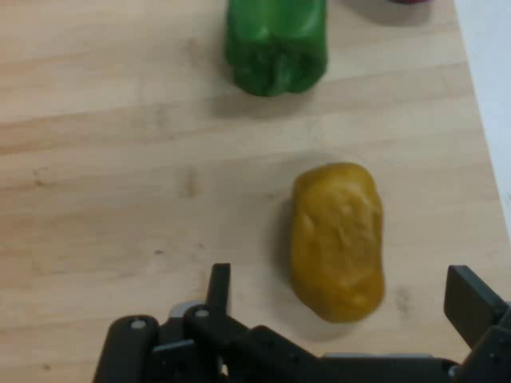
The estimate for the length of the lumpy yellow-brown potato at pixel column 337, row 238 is nine centimetres.
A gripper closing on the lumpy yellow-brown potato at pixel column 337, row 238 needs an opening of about five centimetres.
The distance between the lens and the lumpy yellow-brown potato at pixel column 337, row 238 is twenty-seven centimetres.
